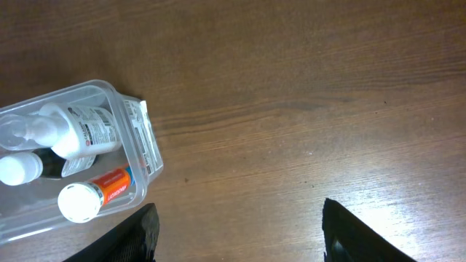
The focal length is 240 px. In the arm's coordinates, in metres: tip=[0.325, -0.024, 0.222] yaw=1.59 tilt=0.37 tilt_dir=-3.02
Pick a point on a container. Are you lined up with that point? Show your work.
Container: at (31, 217)
Spot straight below the gripper: (238, 146)
Error right in the picture ≈ -0.310 m
Error up in the picture ≈ -0.111 m
Picture right, in the arm's axes = (cos(yaw), sin(yaw)) = (cos(1.59), sin(1.59)) = (-0.019, 1.000)
Picture up, in the arm's axes = (-sin(yaw), cos(yaw)) = (-1.000, -0.019)
Move = error right × picture right + error up × picture up = -0.310 × (-0.019, 1.000) + (-0.111) × (-1.000, -0.019) = (0.117, -0.308) m
Goal = tip + move = (0.325, -0.024) + (0.117, -0.308) = (0.442, -0.332) m
Length of the move = √(0.117² + (-0.308)²) = 0.329 m
Lined up (within 0.02 m)? 0.329 ≥ 0.02, so no
